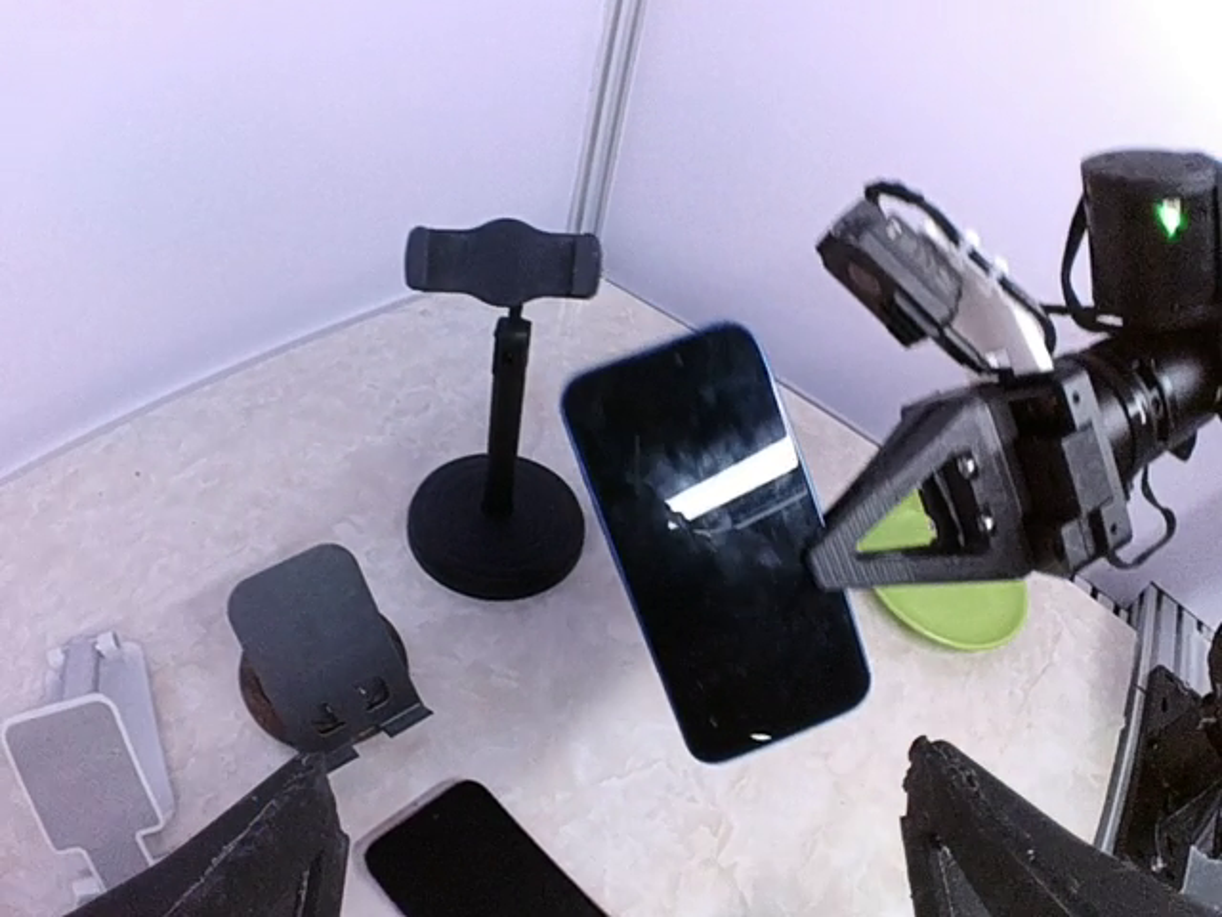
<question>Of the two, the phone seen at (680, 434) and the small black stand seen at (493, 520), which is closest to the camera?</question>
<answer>phone</answer>
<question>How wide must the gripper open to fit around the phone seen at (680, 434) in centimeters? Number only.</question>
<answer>7.1</answer>
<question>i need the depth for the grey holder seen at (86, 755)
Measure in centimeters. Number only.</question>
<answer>21.0</answer>
